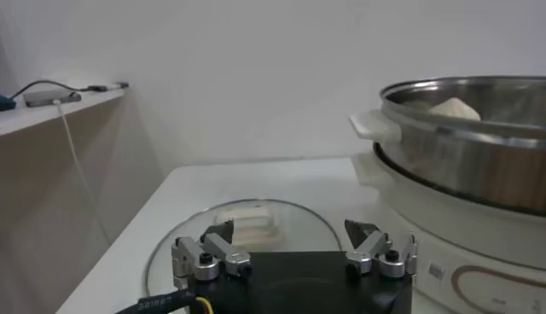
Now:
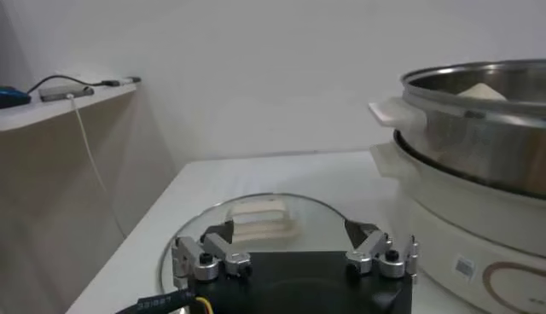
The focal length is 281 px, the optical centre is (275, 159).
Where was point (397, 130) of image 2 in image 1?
[376, 142]
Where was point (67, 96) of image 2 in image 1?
[54, 102]
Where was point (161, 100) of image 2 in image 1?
[149, 105]
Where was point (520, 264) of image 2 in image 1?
[484, 268]
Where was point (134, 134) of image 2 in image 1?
[121, 139]
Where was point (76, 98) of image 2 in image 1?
[63, 104]
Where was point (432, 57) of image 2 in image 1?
[413, 69]
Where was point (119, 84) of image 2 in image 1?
[106, 89]
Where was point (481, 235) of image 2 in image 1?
[450, 241]
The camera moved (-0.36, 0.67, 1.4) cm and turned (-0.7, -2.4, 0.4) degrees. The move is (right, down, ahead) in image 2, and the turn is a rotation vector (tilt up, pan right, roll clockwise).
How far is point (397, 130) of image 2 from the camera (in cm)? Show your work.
In image 1: (376, 142)
Lens distortion: small
Corrected for the turn = (376, 142) rotated by (0.7, 2.4, -0.4) degrees = (389, 137)
Parallax in x = 389 - 397 = -8 px, too small to triangulate
Estimated depth: about 36.0 cm
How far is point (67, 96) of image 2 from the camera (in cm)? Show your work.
In image 1: (54, 102)
Lens distortion: small
Corrected for the turn = (54, 102) rotated by (0.7, 2.4, -0.4) degrees = (72, 102)
Parallax in y = 102 - 96 = 6 px, too small to triangulate
Estimated depth: about 48.2 cm
